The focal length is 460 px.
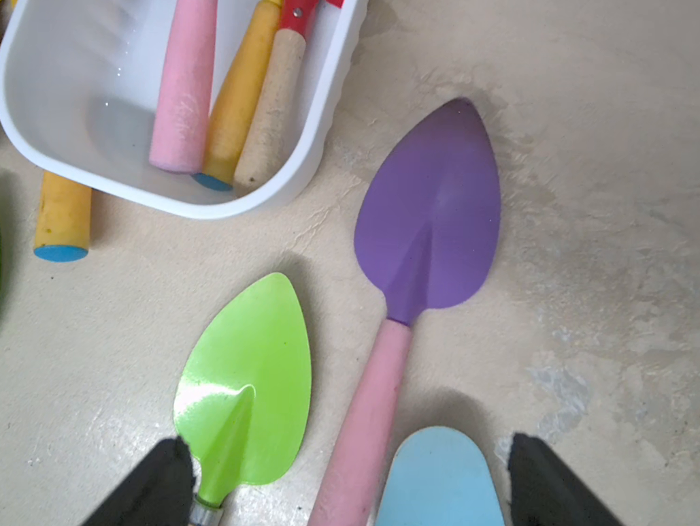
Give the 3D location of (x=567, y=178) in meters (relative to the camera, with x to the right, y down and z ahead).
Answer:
(0.118, -0.044, 0.248)

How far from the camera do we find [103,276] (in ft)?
0.906

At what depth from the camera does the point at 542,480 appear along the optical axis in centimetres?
8.6

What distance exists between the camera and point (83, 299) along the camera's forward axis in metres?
0.277

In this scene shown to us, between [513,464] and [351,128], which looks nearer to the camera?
[513,464]

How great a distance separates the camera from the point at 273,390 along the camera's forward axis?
256 mm

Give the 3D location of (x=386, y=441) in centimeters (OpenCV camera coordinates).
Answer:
(1.7, 7.7, 22.9)

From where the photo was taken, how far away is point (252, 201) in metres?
0.200

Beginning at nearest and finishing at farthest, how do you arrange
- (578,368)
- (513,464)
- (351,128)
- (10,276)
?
(513,464), (578,368), (351,128), (10,276)

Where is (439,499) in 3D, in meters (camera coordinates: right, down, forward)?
(0.044, 0.106, 0.239)

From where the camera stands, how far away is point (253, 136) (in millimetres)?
235

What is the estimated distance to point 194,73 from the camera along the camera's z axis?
0.728 ft

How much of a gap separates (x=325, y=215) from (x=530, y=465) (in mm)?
189

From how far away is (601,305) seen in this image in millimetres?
242

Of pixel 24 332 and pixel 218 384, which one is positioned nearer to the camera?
pixel 218 384

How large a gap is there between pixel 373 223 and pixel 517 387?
108mm

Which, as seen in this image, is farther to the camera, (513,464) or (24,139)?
(24,139)

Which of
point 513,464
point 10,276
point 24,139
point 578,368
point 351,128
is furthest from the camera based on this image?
point 10,276

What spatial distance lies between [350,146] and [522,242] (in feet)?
0.354

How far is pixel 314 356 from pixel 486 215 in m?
0.117

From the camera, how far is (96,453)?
0.886 feet

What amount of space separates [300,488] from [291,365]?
6.0 centimetres

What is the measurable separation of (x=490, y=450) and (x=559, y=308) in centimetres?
7.6
